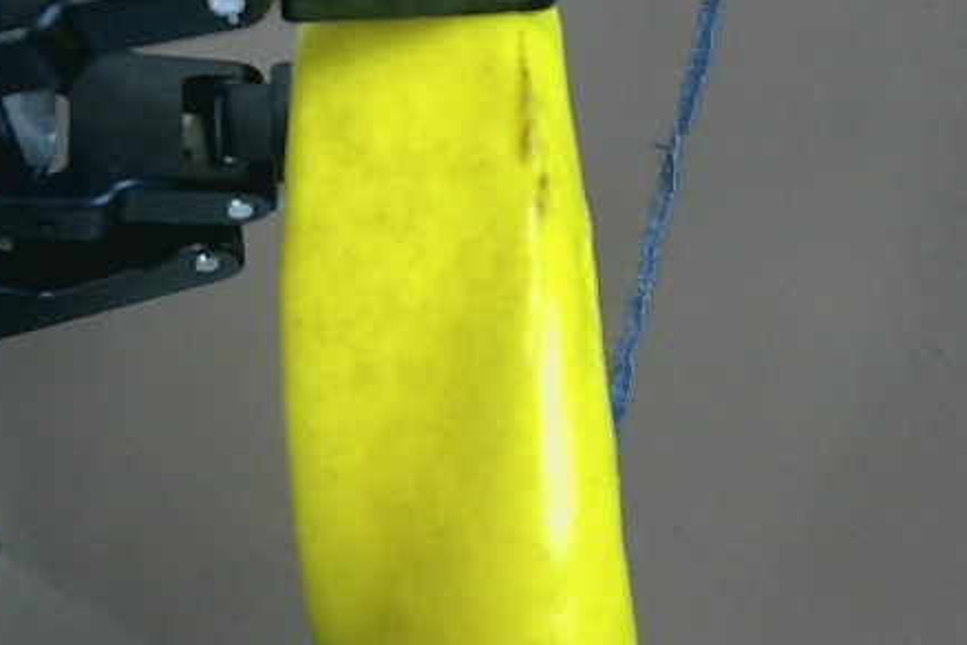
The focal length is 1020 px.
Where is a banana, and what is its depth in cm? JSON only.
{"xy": [451, 445], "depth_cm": 12.6}
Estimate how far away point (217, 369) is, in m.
0.51
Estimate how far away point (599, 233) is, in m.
0.42
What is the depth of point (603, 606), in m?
0.12
